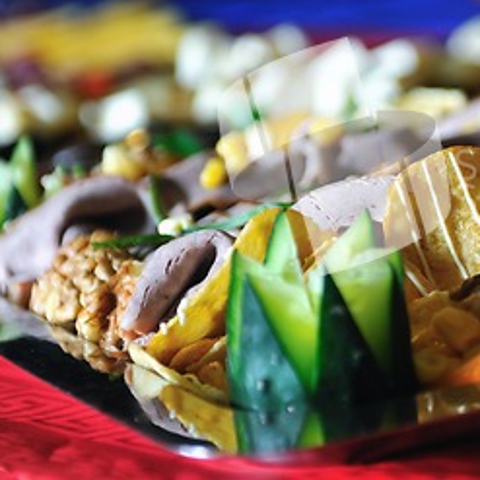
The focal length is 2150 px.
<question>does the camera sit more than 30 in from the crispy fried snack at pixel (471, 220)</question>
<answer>no</answer>
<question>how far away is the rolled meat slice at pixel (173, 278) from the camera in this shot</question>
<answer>21.5 in</answer>
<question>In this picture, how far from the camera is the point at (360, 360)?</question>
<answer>18.9 in</answer>
